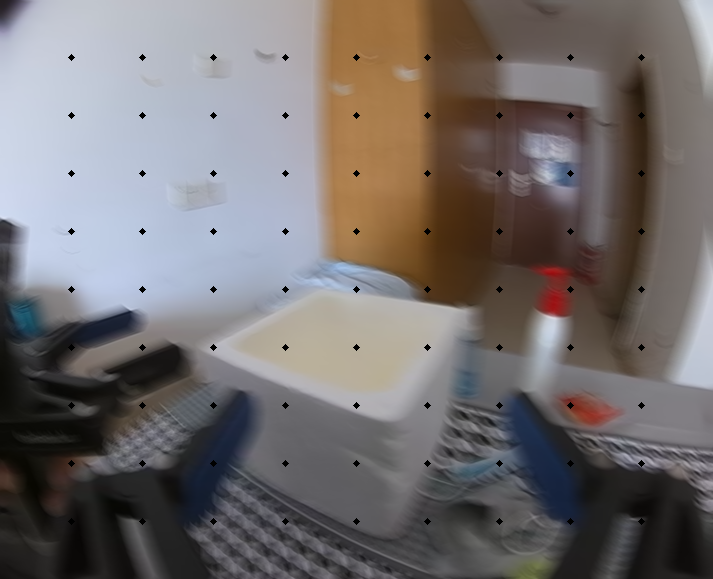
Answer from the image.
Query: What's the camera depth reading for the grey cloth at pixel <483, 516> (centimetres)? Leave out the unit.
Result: 21
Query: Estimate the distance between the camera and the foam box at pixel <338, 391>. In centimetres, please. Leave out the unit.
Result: 19
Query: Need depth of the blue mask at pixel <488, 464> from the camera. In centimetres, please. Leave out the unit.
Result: 25
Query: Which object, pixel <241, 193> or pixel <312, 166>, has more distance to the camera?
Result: pixel <312, 166>
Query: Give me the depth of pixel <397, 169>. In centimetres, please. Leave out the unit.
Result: 139
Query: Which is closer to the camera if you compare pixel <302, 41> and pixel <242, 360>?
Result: pixel <242, 360>
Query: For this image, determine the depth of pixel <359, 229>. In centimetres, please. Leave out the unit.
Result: 161
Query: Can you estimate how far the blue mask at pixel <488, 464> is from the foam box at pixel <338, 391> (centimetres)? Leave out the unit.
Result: 19
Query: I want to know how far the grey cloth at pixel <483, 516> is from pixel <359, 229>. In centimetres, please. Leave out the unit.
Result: 149
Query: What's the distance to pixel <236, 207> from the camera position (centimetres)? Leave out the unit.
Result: 122
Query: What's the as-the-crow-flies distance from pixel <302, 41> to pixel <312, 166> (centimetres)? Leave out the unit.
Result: 71
